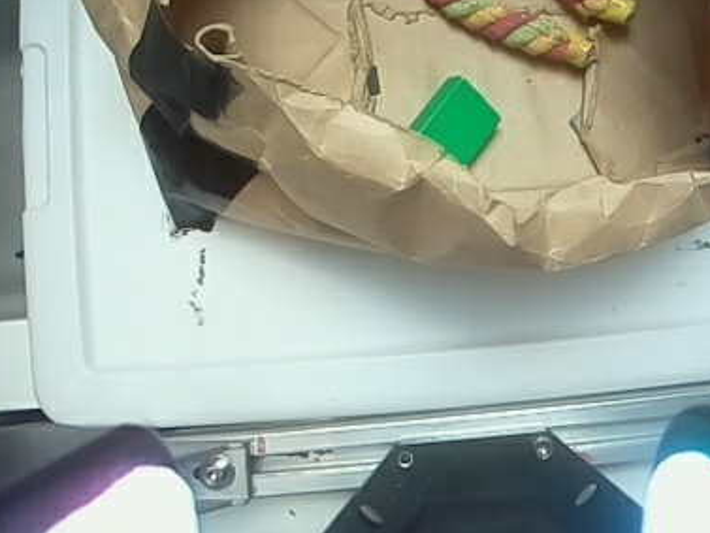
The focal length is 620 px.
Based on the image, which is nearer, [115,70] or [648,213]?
[648,213]

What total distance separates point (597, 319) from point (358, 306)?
0.112 meters

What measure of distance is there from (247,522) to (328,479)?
4.4 centimetres

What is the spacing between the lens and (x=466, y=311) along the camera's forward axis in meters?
0.289

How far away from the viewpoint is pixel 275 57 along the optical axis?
29.3 cm

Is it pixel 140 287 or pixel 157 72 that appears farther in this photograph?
pixel 140 287

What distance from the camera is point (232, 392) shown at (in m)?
0.298

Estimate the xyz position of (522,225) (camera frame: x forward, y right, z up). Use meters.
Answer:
(0.189, 0.051, 0.013)

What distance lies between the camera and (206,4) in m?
0.294

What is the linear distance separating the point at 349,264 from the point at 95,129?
14.3cm

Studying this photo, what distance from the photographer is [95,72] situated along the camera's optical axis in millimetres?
311

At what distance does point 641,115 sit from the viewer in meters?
0.277

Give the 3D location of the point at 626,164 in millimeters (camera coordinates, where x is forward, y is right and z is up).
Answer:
(278, 125, 47)

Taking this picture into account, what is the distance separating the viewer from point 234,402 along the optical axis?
0.977 ft

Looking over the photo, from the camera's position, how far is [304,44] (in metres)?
0.293

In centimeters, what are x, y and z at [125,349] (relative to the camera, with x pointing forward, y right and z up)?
(30.4, -11.0, -4.0)

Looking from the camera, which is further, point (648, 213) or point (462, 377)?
point (462, 377)

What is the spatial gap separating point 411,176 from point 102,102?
0.653ft

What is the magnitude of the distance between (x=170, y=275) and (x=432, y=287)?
0.125 m

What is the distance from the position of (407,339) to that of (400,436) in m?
0.044

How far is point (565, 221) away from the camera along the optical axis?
189mm
